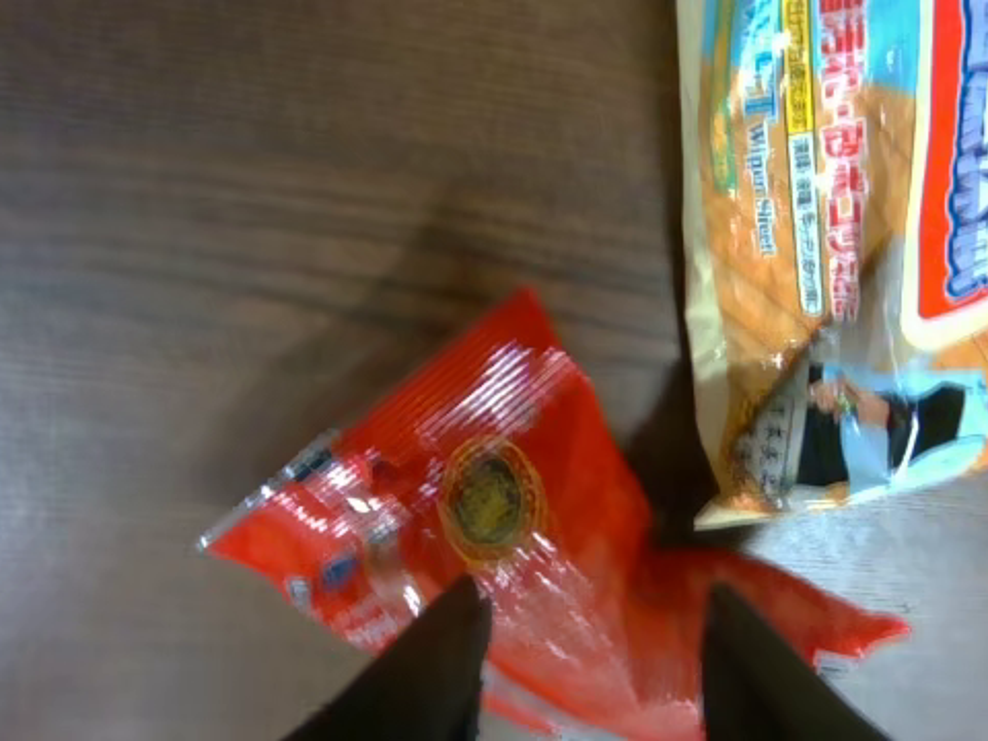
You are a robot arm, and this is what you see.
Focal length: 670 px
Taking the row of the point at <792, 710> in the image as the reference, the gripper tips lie above it.
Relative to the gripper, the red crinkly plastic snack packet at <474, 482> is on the left.
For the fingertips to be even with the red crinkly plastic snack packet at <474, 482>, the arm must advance 53 mm.
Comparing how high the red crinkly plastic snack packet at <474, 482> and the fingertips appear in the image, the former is higher.
